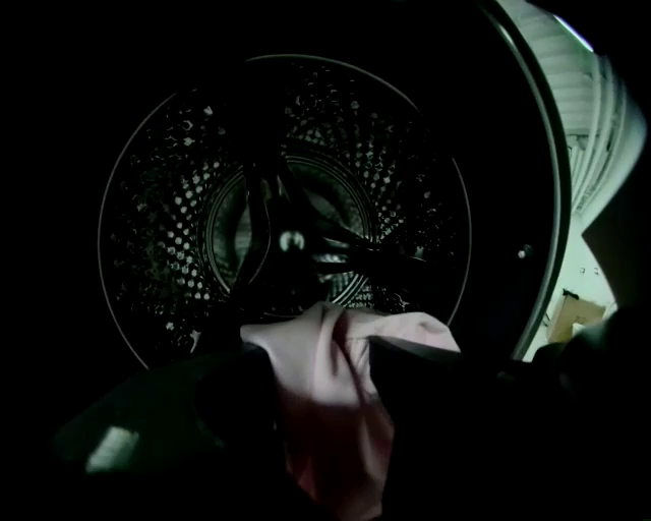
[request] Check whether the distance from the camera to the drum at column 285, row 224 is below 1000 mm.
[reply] Yes.
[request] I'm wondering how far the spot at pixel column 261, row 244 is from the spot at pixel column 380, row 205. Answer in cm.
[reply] Approximately 33.8 cm.
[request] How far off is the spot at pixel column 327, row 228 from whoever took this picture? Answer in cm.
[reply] Approximately 43.4 cm.
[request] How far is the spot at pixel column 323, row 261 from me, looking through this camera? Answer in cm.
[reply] Approximately 47.7 cm.
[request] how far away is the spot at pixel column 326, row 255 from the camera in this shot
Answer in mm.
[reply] Approximately 477 mm.
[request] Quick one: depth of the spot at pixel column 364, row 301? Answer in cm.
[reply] Approximately 46.3 cm.
